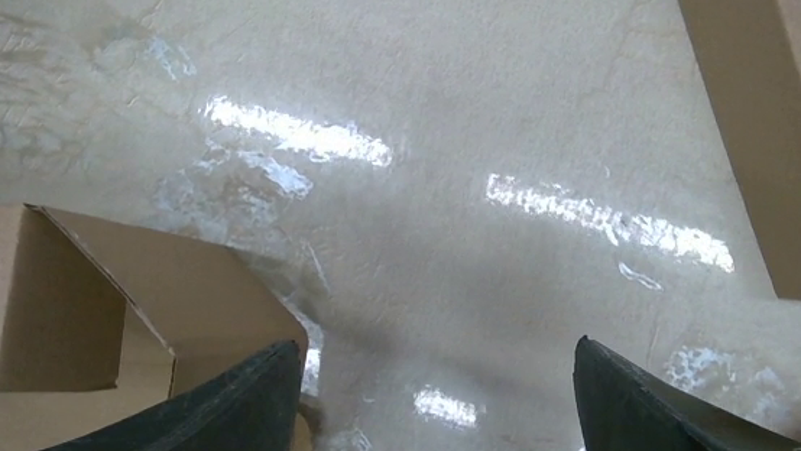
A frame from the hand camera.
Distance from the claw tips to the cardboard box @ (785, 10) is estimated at 0.132m.
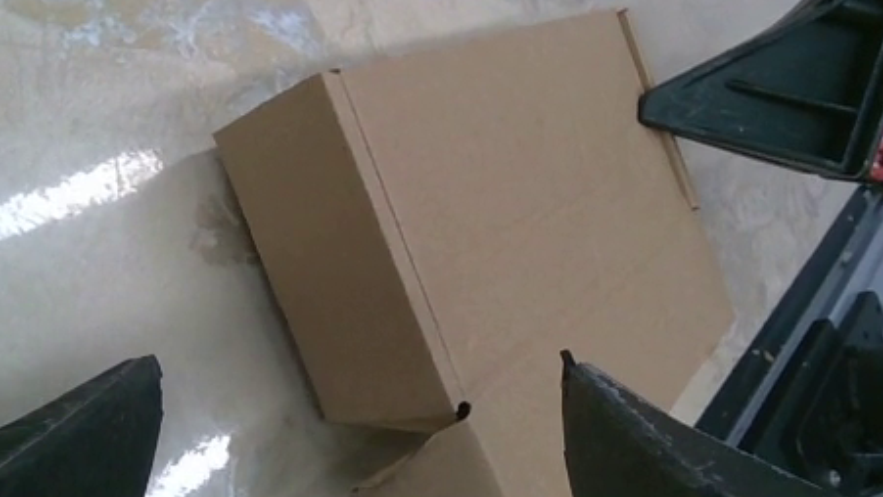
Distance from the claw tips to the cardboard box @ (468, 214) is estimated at 0.076m.
